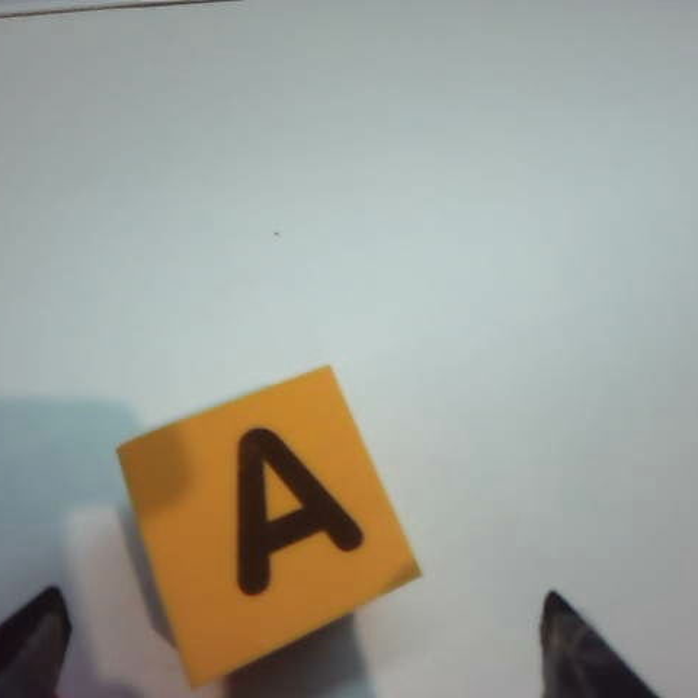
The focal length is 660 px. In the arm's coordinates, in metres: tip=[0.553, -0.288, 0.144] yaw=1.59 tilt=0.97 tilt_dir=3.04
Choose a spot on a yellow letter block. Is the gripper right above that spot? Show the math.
Yellow letter block: at (268, 522)
Going straight down, the gripper lands at: (281, 630)
Gap right in the image ~ -0.005 m
Gap up in the image ~ 0.019 m
Image right, in the arm's axes = (cos(yaw), sin(yaw)) = (cos(1.59), sin(1.59)) = (-0.019, 1.000)
Image up, in the arm's axes = (-sin(yaw), cos(yaw)) = (-1.000, -0.019)
Move = gap right * image right + gap up * image up = -0.005 * (-0.019, 1.000) + 0.019 * (-1.000, -0.019) = (-0.019, -0.005) m
Goal = tip + move = (0.553, -0.288) + (-0.019, -0.005) = (0.534, -0.293) m
Length of the move = sqrt((-0.019)**2 + (-0.005)**2) = 0.01965 m
Lined up (within 0.02 m)? 0.01965 < 0.02, so yes
